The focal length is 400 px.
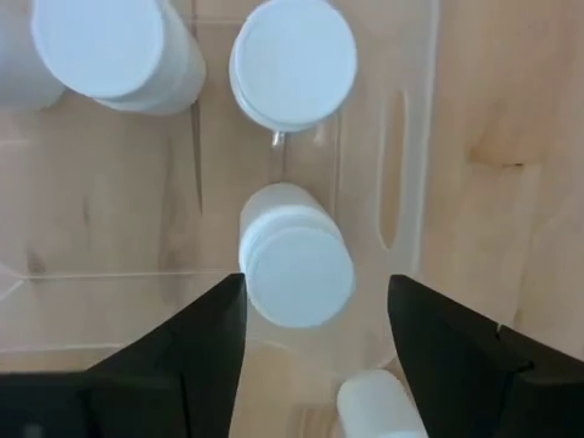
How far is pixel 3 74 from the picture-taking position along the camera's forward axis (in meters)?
0.128

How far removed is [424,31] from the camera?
18.5 centimetres

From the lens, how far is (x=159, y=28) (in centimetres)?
10.7

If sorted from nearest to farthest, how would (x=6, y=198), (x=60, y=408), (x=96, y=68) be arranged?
(x=60, y=408)
(x=96, y=68)
(x=6, y=198)

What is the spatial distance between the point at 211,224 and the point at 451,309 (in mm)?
137

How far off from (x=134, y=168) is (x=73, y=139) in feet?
0.099

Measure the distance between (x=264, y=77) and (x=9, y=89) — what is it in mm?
95

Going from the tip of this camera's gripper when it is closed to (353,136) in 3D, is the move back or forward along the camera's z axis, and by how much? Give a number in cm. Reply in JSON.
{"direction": "forward", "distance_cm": 8.4}

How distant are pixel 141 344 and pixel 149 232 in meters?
0.138

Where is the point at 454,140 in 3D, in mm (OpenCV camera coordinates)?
(81, -39, 199)

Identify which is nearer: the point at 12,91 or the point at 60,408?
the point at 60,408

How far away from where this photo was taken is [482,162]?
0.203 m

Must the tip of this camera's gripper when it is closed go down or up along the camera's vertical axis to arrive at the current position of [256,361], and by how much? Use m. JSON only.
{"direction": "down", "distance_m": 0.060}

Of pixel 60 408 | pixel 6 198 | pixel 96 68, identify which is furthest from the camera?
pixel 6 198

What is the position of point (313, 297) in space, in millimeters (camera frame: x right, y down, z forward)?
(7, 26, 130)

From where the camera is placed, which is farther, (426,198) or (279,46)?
(426,198)

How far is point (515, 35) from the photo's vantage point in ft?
0.623

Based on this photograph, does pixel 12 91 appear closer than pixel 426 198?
Yes

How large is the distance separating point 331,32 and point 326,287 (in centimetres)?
7.7

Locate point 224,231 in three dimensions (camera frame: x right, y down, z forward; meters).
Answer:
(-0.034, 0.007, 0.199)

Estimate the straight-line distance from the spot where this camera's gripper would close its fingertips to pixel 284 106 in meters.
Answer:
0.054

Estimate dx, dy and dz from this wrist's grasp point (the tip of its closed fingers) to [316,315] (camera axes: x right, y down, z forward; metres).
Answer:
(0.001, 0.012, 0.022)

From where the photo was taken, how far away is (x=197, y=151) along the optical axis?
18.8cm

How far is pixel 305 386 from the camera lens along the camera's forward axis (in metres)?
0.225

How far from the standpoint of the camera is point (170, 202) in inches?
7.58

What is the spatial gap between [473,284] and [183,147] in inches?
6.74

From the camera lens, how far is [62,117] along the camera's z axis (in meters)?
0.178
